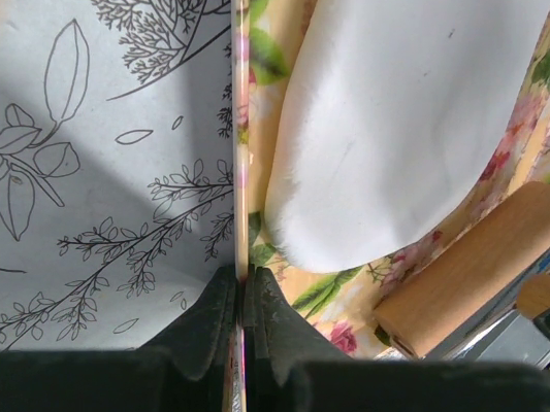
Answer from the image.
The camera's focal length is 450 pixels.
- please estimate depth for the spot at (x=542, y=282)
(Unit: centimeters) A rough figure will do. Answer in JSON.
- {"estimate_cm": 18}
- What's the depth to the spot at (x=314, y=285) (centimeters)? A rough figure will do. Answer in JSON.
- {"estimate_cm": 18}
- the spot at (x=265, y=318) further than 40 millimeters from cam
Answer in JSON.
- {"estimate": true}
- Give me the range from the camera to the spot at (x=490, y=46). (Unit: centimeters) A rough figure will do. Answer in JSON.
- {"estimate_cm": 15}
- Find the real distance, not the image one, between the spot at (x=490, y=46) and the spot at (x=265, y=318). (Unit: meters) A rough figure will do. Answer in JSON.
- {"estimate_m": 0.12}
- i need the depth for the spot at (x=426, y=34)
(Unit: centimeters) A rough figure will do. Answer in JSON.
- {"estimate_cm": 12}
